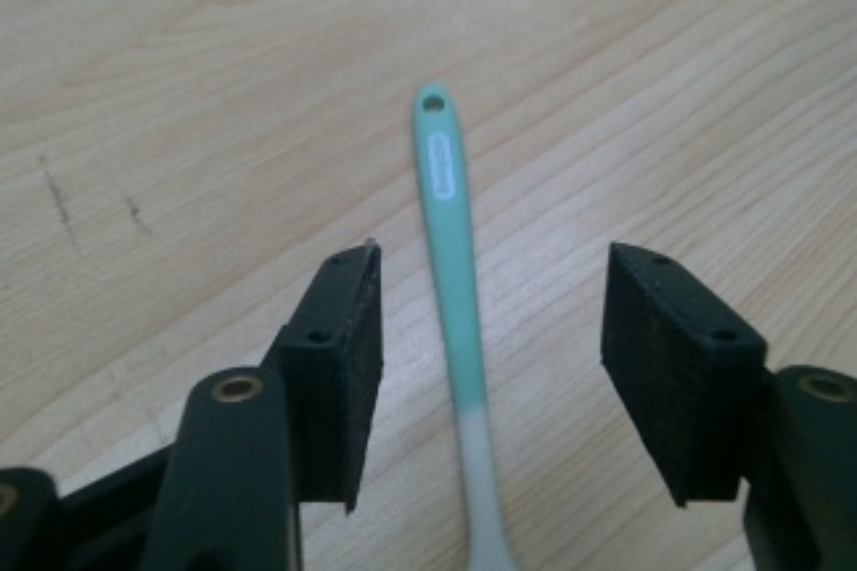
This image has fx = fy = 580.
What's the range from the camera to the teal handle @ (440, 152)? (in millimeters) Around 188 millimeters.
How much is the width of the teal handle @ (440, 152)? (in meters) Just about 0.013 meters.
